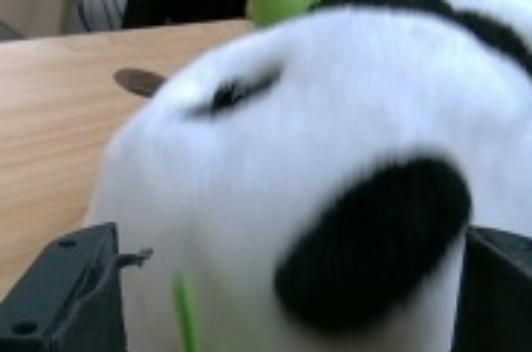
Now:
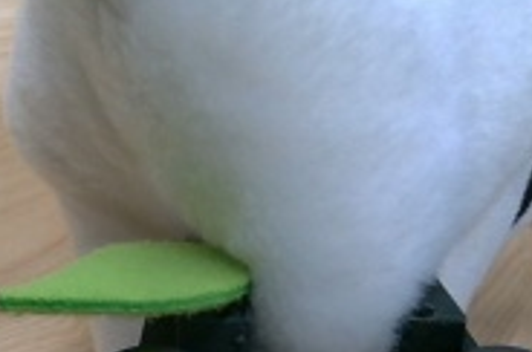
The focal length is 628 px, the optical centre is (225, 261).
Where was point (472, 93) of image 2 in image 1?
moved
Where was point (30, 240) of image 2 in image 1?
hidden
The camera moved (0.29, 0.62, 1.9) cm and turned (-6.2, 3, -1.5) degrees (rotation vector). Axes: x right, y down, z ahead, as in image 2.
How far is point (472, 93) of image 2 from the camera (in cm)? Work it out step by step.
Match in image 1: it moved, so can't triangulate
Depth ~ 9.2 cm
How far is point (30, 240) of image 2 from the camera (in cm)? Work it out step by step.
Match in image 1: hidden, so can't triangulate
Depth ~ 24.4 cm
